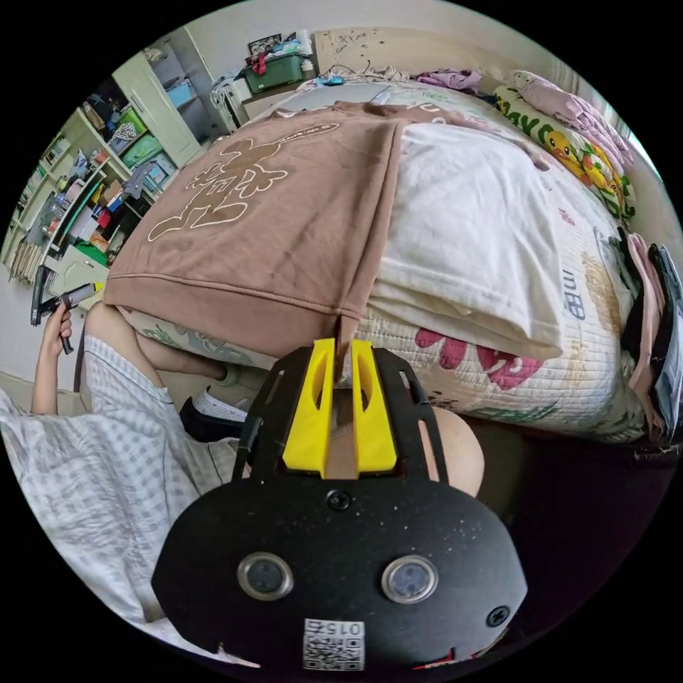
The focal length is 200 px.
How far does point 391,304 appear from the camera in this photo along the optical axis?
20.2 centimetres

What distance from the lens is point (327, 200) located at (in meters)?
0.236

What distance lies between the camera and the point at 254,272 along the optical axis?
221mm

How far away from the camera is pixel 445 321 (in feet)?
0.628

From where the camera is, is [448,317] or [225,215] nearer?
[448,317]

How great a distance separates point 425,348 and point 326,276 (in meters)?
0.131

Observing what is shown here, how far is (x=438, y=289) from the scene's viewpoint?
171mm

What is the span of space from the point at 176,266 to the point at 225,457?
0.337 meters

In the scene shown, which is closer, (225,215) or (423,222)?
(423,222)

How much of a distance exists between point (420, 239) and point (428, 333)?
3.86 inches

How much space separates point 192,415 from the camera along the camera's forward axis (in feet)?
1.402

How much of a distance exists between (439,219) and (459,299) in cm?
9.3

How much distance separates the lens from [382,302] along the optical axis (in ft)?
0.668

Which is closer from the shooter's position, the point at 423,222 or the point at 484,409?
the point at 423,222

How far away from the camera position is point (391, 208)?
0.193 meters

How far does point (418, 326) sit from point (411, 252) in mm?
77

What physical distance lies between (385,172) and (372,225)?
9.5 centimetres

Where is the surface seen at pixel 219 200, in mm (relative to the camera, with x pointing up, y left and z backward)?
(276, 229, -282)

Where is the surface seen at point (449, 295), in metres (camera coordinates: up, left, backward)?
(0.047, -0.102, -0.167)

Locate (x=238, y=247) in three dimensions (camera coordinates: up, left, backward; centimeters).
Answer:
(13.3, 13.8, -23.5)

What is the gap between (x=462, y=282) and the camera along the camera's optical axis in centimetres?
16.4
